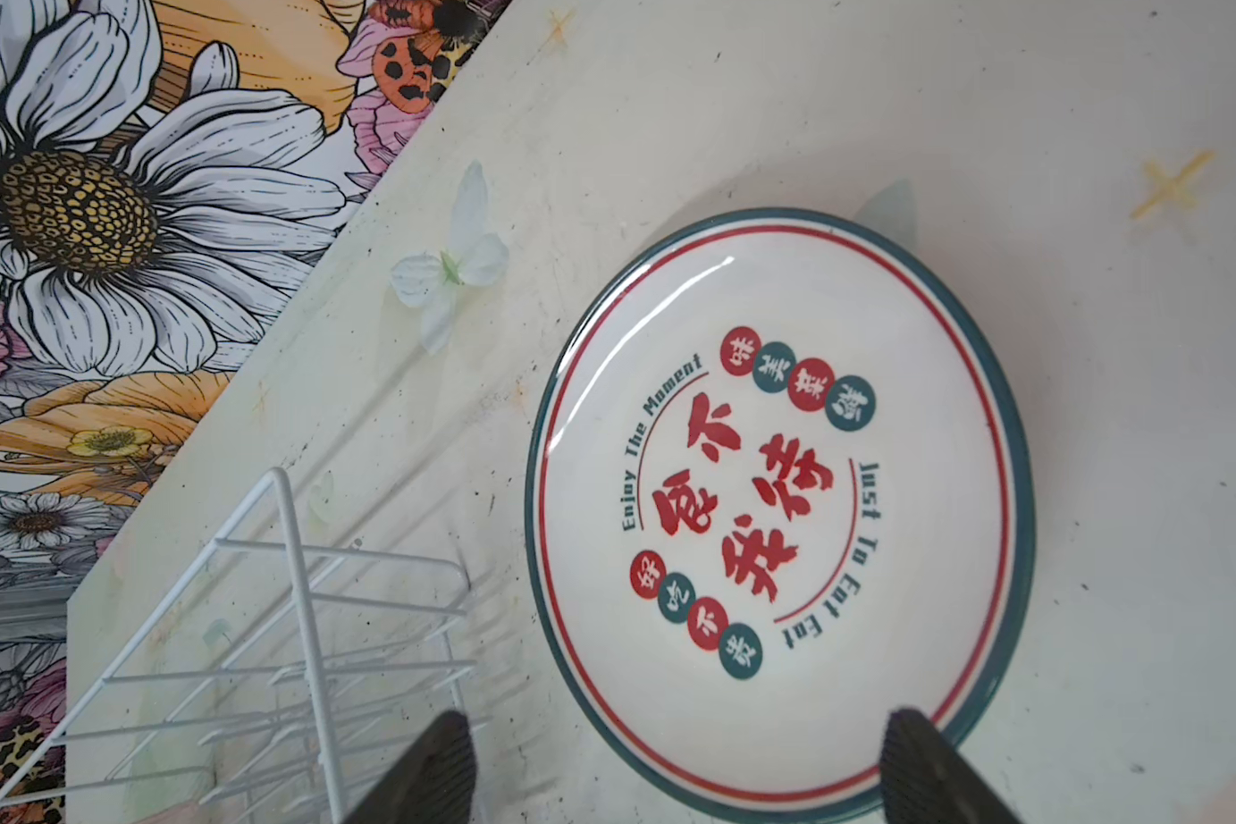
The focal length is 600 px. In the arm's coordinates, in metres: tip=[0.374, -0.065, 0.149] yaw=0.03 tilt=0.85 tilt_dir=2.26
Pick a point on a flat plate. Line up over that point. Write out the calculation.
Flat plate: pixel (771, 522)
Spot straight below the gripper: (887, 622)
Error right in the picture ≈ -0.041 m
Error up in the picture ≈ 0.029 m
Picture right, in the arm's axes = (cos(yaw), sin(yaw)) = (cos(0.03), sin(0.03)) = (1.000, 0.030)
Picture up, in the arm's axes = (-sin(yaw), cos(yaw)) = (-0.030, 1.000)
Move = error right * picture right + error up * picture up = -0.041 * (1.000, 0.030) + 0.029 * (-0.030, 1.000) = (-0.042, 0.028) m
New position = tip + move = (0.374, -0.065) + (-0.042, 0.028) = (0.332, -0.037) m
Length of the move = sqrt((-0.042)^2 + 0.028^2) = 0.050 m
Already lined up (within 0.02 m)? 0.050 >= 0.02, so no
